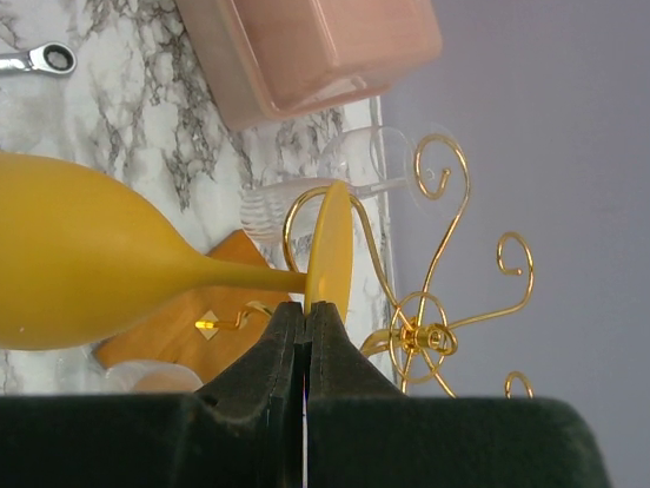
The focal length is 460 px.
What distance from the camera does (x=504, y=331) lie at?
612 mm

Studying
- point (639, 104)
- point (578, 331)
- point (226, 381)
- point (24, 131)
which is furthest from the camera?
point (578, 331)

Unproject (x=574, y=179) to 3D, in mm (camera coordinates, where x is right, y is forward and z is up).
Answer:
(290, 533, 75)

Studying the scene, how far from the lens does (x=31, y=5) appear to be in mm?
453

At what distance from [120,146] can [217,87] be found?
0.131 metres

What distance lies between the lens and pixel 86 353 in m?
0.457

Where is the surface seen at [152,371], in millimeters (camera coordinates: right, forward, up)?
(-114, 304, -84)

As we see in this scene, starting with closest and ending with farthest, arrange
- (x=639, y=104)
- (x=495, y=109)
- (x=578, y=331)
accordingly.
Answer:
(x=639, y=104) → (x=578, y=331) → (x=495, y=109)

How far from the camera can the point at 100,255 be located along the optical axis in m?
0.160

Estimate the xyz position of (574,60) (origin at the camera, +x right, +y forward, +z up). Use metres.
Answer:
(0.285, 0.524, 0.209)

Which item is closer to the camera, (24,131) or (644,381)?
(24,131)

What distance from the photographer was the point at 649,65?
469 millimetres

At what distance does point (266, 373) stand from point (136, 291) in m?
0.098

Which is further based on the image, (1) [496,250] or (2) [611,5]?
(1) [496,250]

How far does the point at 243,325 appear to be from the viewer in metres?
0.543

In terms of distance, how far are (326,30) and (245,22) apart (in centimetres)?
9.8

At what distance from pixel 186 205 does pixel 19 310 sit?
391mm

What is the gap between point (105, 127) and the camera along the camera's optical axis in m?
0.487

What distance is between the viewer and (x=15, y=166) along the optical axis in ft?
0.544

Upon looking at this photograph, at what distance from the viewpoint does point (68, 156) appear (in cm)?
46.3

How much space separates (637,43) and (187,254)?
527 mm

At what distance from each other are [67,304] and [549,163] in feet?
1.792

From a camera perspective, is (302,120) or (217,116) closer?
(217,116)
